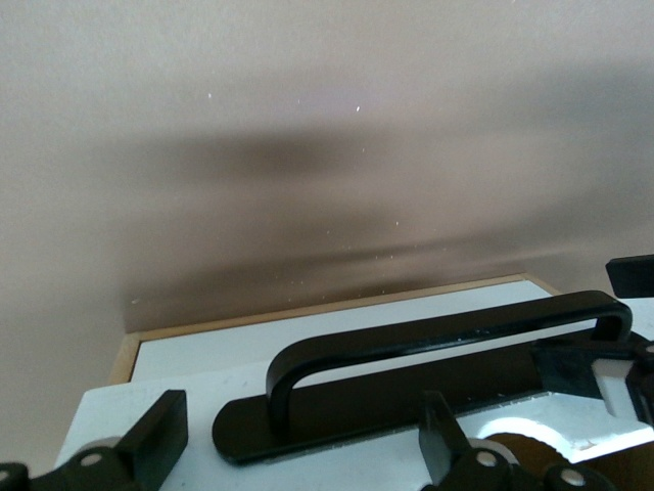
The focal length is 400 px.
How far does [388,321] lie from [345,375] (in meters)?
0.135

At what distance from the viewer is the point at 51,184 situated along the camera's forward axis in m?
0.234

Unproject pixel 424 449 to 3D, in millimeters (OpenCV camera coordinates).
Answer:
(34, 72, 142)

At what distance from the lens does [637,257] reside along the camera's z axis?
0.718 feet

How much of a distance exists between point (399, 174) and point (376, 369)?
161 millimetres

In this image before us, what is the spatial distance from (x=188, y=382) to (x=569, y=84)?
13.22 inches

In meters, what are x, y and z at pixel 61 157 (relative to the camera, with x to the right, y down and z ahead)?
(-0.157, -0.054, 0.230)

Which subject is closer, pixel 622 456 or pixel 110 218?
pixel 622 456

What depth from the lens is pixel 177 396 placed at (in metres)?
0.143

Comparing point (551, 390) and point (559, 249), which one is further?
point (559, 249)

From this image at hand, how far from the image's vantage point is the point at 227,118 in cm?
24.6

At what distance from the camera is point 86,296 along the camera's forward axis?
26.9 centimetres

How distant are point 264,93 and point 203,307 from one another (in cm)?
15.8

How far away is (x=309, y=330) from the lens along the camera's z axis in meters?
0.295

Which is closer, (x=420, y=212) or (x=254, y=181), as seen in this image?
(x=254, y=181)

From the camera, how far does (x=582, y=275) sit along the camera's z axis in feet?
1.309

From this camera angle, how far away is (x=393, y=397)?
0.539 feet

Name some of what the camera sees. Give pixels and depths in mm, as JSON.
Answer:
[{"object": "handle", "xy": [439, 343], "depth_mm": 146}]
